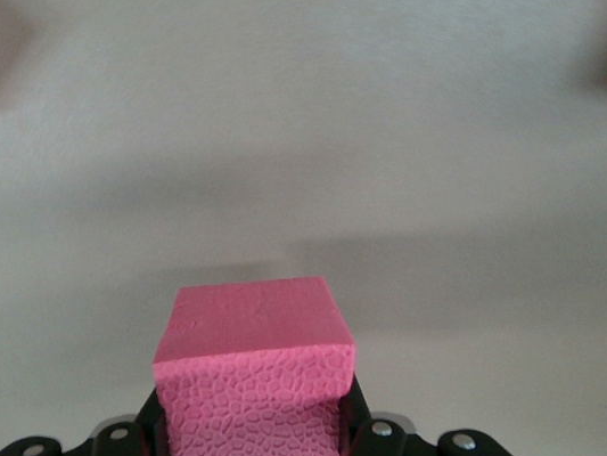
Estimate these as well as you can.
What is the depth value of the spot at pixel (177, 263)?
24.7cm
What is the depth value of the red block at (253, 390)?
12.5cm
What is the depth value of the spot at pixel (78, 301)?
25.6cm
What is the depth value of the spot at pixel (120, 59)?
21.7cm
